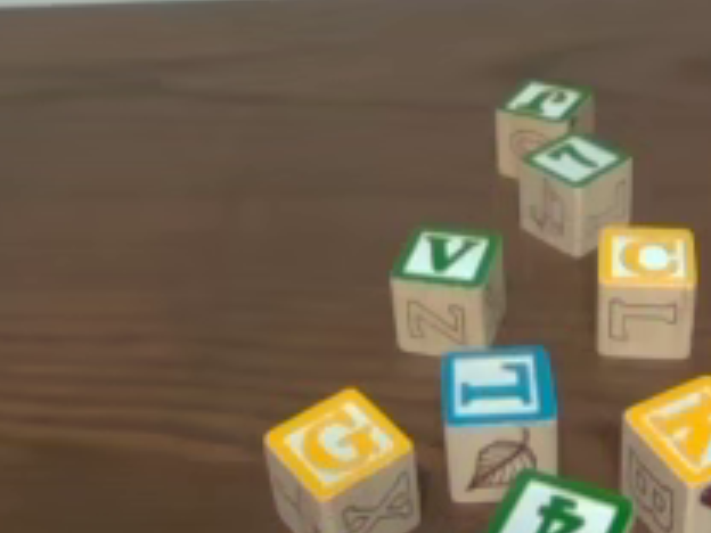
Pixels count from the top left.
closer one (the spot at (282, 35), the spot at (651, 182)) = spot at (651, 182)
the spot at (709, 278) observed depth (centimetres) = 38
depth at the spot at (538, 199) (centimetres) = 40
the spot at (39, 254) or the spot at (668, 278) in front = spot at (668, 278)
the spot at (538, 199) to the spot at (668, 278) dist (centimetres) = 8
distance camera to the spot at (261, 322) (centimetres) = 39
